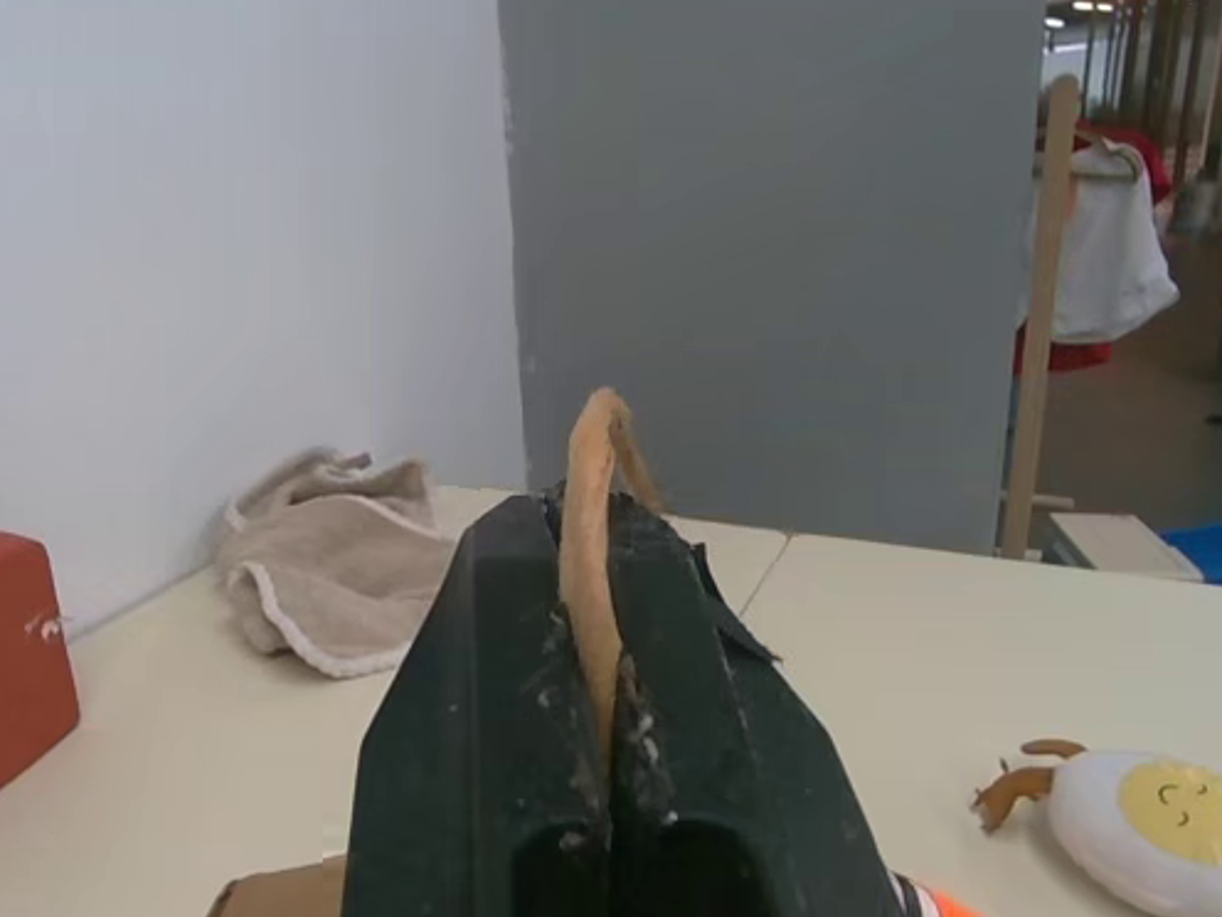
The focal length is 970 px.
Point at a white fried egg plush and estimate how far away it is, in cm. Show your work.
Position in the image: (1173, 836)
Endpoints: (1115, 894), (1149, 755)
Size in pixels = √((1149 - 1115)² + (894 - 755)²) = 143 px
Actual size ≈ 5.6 cm
Depth = focal length · actual size / size in pixels = 970 · 5.6 / 143 = 38.0 cm
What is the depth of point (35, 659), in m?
0.502
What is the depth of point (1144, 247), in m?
1.406
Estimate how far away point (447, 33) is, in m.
0.854
